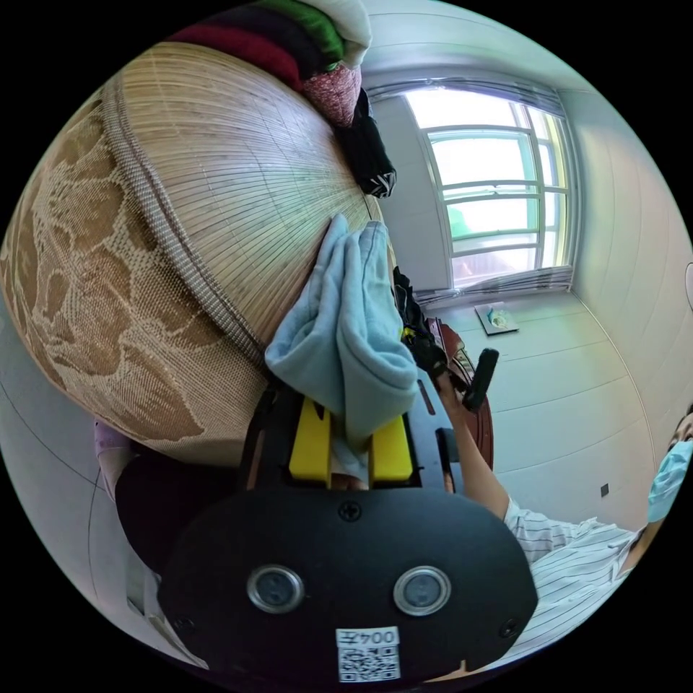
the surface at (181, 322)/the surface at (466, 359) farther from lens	the surface at (466, 359)
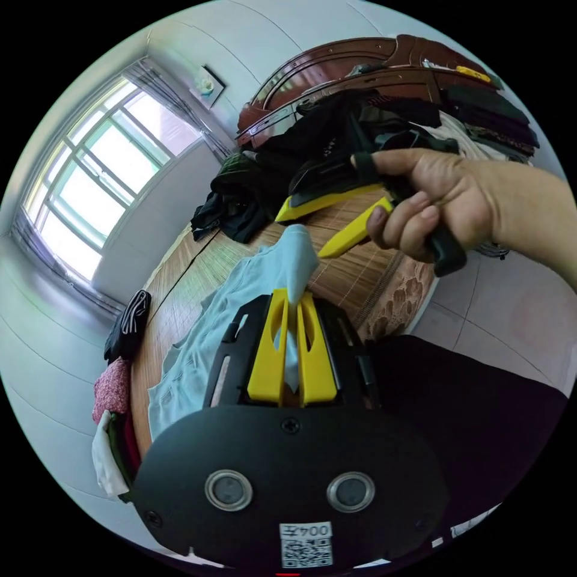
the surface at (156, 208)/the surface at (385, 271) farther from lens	the surface at (156, 208)
